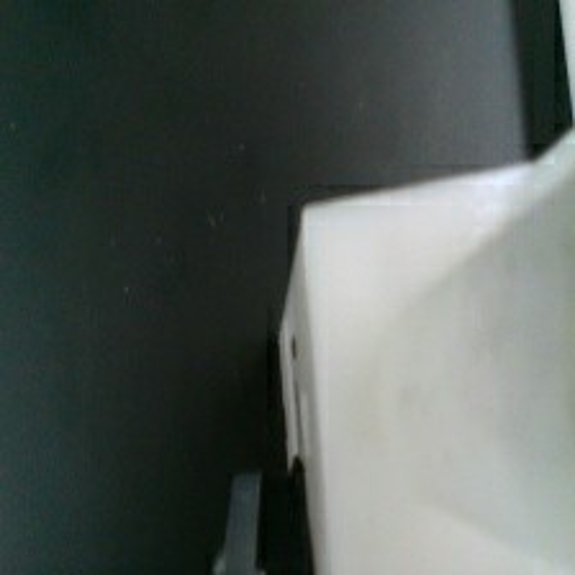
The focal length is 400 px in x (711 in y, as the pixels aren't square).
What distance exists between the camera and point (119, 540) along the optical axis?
107mm

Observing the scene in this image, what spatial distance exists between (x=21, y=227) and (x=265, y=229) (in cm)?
6.8

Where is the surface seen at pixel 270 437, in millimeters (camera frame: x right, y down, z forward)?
(-6, 24, 113)

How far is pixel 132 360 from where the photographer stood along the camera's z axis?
0.113 m

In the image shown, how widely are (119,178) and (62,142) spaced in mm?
17

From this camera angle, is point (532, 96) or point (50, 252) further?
point (532, 96)

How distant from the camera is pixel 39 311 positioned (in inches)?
4.38

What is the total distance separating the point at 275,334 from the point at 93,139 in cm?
6.1

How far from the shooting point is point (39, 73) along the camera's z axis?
11.7 cm

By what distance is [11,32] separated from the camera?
0.117 meters

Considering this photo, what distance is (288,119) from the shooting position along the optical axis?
12.5cm

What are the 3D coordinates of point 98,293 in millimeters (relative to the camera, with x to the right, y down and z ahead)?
(-54, 2, 114)

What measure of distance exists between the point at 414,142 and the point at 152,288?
0.084m

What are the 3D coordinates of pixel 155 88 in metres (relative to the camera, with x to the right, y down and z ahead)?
(-0.040, -0.032, 0.121)

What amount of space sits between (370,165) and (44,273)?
0.095 metres

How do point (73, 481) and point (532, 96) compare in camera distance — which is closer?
point (73, 481)

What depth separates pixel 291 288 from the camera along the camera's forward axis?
118mm

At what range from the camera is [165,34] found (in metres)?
0.123

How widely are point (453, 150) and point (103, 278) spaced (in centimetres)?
10.8

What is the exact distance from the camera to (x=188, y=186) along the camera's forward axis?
0.119 metres
